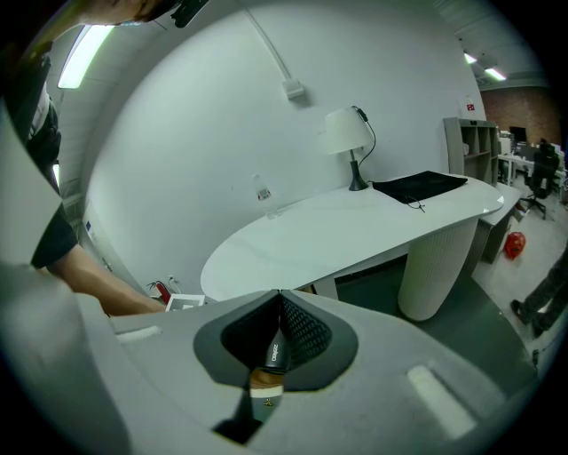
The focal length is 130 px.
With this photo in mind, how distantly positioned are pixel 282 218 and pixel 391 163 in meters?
0.69

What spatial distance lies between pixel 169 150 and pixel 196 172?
0.27 metres

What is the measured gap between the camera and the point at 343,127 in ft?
1.40

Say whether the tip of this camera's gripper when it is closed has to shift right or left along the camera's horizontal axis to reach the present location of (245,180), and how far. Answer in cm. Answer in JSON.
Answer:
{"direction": "left", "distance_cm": 20.3}

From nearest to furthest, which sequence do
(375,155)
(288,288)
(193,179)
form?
(288,288)
(375,155)
(193,179)

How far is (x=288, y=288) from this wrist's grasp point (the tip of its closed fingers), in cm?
16.8

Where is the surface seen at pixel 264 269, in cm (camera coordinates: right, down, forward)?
(-4.8, 11.3, 34.2)

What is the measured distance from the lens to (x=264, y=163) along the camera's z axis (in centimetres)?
67.9

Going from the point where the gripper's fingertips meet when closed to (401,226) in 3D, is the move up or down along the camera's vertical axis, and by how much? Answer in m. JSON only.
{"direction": "up", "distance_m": 0.054}

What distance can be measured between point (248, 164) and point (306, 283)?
2.195 ft

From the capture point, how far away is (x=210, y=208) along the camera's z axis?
0.81 m

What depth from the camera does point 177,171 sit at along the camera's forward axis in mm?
720

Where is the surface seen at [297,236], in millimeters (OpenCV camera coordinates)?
(49, 33, 424)

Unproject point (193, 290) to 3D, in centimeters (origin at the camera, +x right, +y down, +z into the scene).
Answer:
(-99.6, 70.8, 125.7)

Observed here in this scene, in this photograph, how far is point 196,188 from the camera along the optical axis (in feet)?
2.51

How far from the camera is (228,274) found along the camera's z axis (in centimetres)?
37.8

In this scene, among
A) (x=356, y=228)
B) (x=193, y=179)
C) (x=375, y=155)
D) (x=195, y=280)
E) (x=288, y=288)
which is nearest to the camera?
(x=288, y=288)

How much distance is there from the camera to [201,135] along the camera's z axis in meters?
0.62

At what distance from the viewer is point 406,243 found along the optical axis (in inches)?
8.91

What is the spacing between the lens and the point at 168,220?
88.9 centimetres

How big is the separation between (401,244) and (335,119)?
50.2 cm

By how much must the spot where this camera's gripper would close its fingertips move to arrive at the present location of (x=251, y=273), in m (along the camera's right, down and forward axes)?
(-0.076, 0.072, 0.239)

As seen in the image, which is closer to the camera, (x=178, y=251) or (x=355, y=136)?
(x=355, y=136)

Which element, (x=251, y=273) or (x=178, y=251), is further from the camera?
(x=178, y=251)

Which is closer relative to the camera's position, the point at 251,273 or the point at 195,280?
the point at 251,273

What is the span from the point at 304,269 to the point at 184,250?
115.0 centimetres

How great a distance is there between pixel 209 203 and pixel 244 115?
553 mm
